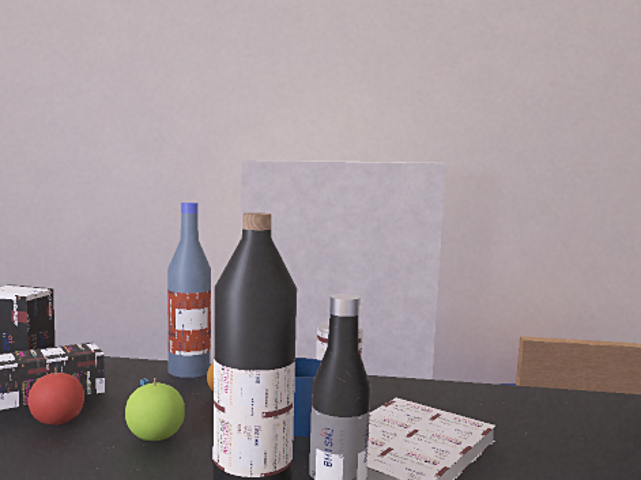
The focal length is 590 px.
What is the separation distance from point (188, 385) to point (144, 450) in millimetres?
238

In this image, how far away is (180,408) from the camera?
74.8 cm

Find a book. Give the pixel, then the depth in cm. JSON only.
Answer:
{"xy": [421, 449], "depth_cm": 72.6}

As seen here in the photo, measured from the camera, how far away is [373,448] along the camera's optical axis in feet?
2.367

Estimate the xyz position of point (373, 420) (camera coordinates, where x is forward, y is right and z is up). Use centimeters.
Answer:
(80.3, 7.0, -24.8)

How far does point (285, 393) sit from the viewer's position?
607 mm

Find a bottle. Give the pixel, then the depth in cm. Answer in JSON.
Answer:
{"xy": [253, 374], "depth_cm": 58.7}

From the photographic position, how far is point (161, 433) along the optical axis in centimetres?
72.8

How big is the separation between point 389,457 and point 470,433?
140 millimetres

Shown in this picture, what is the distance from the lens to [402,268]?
2.641 metres

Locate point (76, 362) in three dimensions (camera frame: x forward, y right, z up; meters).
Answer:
(0.876, -0.380, -0.192)

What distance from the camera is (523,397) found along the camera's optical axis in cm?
98.8

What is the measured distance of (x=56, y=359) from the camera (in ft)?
2.813

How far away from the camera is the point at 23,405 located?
0.836 meters
